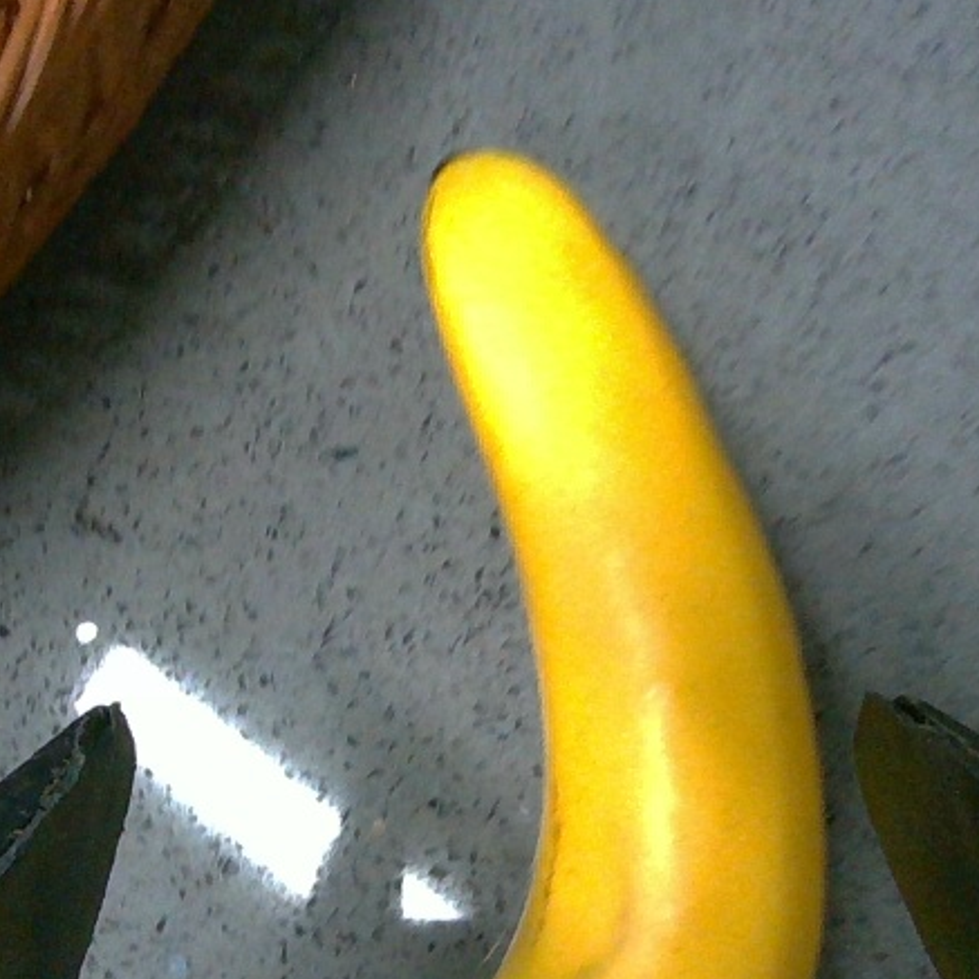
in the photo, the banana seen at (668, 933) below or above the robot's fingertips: below
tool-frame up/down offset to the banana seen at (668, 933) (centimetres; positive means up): -3
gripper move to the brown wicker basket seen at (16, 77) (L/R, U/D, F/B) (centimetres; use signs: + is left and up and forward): (7, 6, 7)
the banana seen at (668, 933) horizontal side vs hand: right
